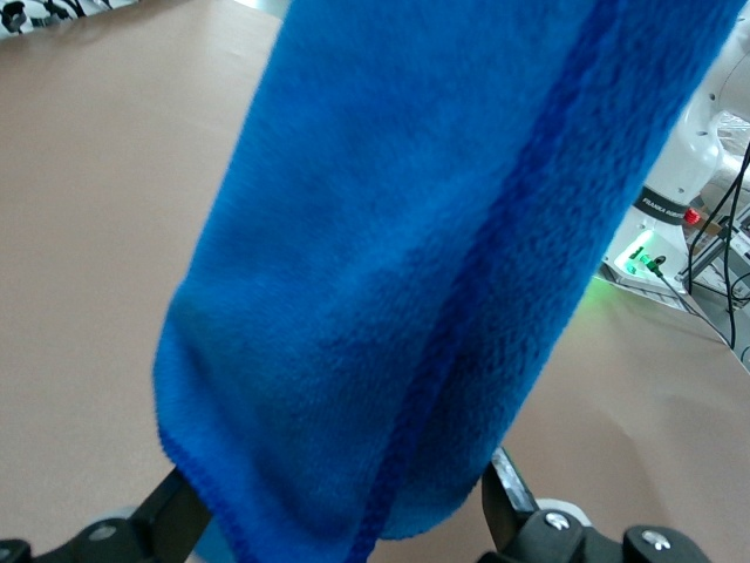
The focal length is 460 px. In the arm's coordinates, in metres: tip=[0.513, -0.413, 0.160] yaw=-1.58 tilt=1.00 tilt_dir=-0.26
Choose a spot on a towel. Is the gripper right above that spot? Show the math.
Towel: pixel (438, 167)
Going straight down, the gripper lands at: (350, 458)
Error right in the picture ≈ -0.013 m (measured parallel to the ground, though from here the point appears right of the landing spot)
Error up in the picture ≈ 0.014 m
Picture right, in the arm's axes = (cos(yaw), sin(yaw)) = (cos(-1.58), sin(-1.58)) = (-0.009, -1.000)
Picture up, in the arm's axes = (-sin(yaw), cos(yaw)) = (1.000, -0.009)
Move = error right × picture right + error up × picture up = -0.013 × (-0.009, -1.000) + 0.014 × (1.000, -0.009) = (0.014, 0.013) m
Target = tip + move = (0.513, -0.413) + (0.014, 0.013) = (0.527, -0.400) m
Distance to move = √(0.014² + 0.013²) = 0.019 m
Lined up (within 0.02 m)? 0.019 < 0.02, so yes
